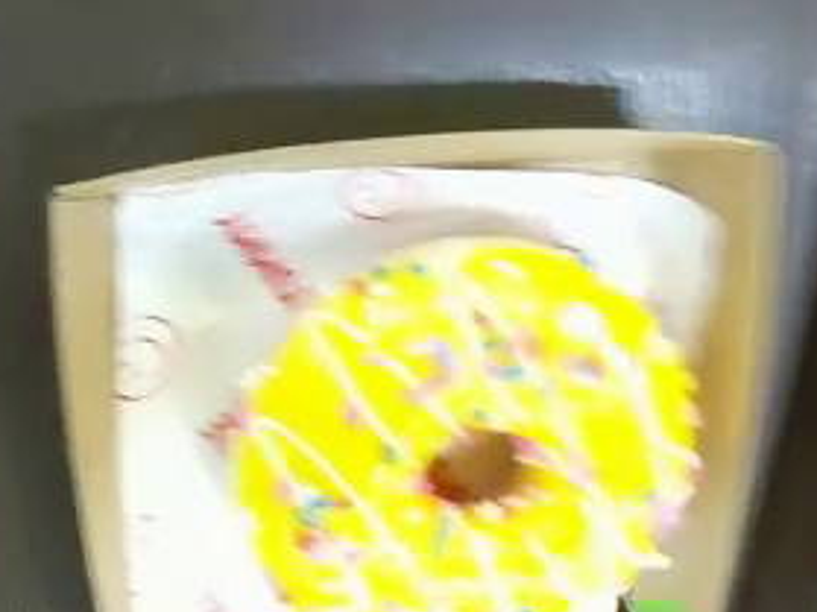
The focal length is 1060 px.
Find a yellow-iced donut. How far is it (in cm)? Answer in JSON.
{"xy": [469, 443], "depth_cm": 19.8}
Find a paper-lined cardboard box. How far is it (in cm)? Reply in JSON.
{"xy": [733, 355], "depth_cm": 20.8}
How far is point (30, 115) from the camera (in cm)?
20.4
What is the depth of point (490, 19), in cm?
20.7
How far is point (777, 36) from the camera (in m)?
0.215
